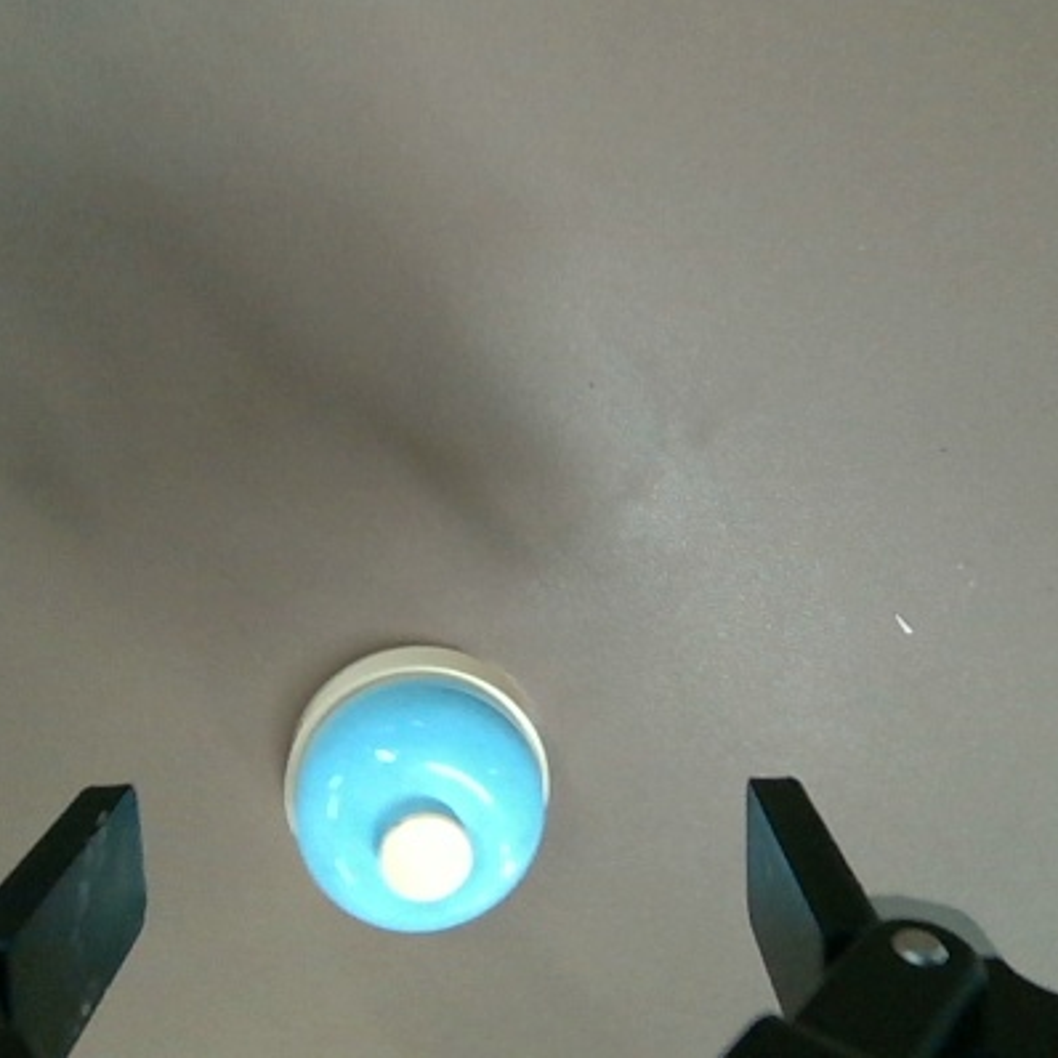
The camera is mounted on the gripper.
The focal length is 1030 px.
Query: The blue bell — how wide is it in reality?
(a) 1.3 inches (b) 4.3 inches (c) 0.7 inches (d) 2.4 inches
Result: (d)
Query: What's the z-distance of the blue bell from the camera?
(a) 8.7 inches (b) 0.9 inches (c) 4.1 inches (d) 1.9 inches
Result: (a)
